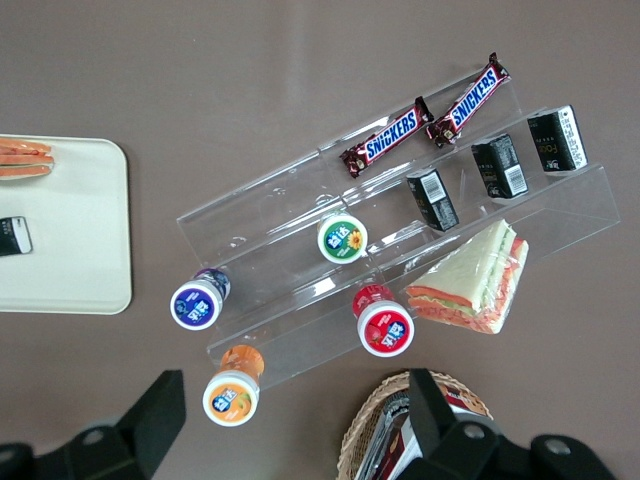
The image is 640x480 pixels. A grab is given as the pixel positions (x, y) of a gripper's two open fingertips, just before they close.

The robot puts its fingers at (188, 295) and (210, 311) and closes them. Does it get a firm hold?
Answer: No

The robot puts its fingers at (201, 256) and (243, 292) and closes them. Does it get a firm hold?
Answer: No

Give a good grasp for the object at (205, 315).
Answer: [[177, 278], [225, 319]]

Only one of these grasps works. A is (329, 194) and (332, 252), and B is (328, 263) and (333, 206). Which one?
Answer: B

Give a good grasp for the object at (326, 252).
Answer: [[312, 249], [369, 220]]

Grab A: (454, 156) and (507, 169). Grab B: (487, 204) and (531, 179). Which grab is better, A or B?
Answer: B

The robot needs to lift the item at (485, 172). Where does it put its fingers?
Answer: [[467, 174], [533, 170]]

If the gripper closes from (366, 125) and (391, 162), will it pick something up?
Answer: Yes

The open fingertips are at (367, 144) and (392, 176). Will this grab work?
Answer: No

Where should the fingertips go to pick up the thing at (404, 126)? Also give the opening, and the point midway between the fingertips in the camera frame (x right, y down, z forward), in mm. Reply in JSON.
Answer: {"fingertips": [[373, 124], [394, 155]], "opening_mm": 53, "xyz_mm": [87, -146, 559]}

